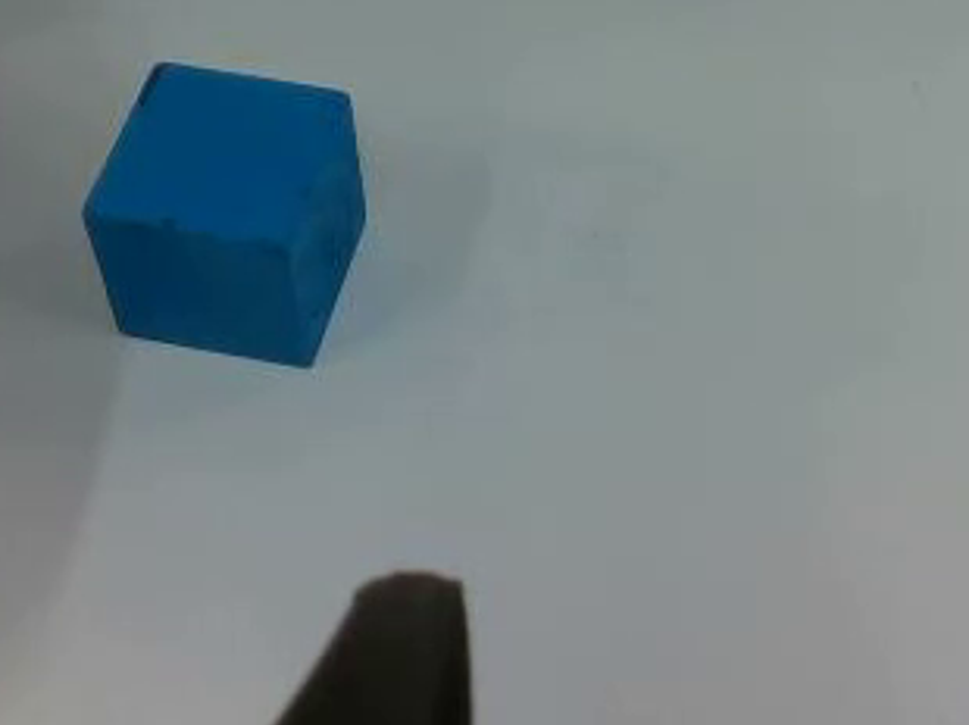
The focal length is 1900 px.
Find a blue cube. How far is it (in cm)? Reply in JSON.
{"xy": [223, 214], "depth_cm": 43.4}
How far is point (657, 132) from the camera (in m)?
0.52
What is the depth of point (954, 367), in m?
0.47
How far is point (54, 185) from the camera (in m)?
0.50
